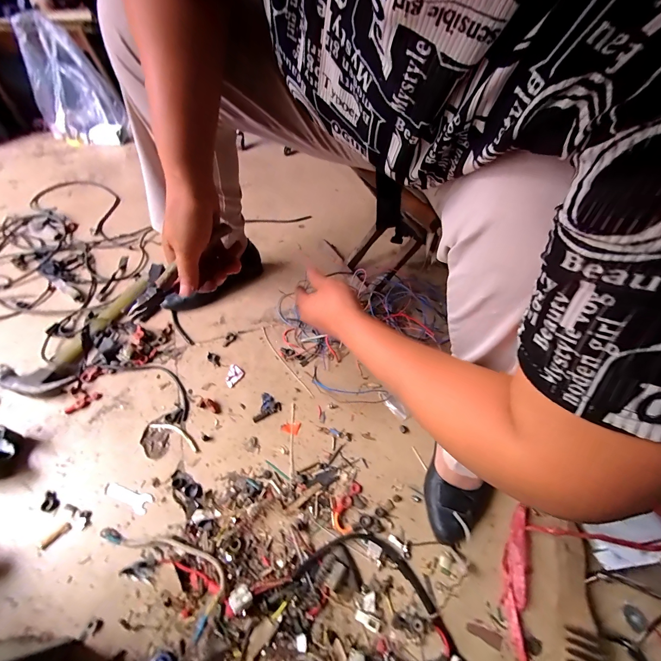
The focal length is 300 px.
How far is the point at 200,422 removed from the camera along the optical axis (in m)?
0.517

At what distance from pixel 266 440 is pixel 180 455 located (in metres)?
0.135

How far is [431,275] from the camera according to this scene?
745mm

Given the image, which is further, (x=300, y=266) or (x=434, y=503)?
(x=300, y=266)

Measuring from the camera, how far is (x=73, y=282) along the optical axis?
694 millimetres

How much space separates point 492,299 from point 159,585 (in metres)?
0.510

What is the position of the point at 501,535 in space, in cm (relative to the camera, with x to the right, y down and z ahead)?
(24.8, 29.7, 44.0)

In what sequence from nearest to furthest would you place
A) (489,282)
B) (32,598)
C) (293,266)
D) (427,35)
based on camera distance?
(427,35), (489,282), (32,598), (293,266)

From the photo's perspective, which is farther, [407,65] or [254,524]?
[254,524]

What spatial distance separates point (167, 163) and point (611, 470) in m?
0.420

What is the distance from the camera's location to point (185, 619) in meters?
0.370

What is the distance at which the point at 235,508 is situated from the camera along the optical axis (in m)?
0.437

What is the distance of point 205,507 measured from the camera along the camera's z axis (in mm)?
446

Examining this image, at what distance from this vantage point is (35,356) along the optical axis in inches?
22.85

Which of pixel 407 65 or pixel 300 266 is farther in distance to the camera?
pixel 300 266

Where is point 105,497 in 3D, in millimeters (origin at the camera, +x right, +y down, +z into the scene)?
(-331, 244, 444)

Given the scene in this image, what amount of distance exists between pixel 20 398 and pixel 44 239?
1.553 ft

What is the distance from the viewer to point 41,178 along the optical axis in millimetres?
985

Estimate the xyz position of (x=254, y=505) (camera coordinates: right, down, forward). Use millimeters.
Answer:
(-111, 255, 443)

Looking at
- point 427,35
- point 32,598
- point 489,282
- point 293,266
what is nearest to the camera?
point 427,35

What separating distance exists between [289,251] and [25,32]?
111.3 cm

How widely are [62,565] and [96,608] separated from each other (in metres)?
0.074

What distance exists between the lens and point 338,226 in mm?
866
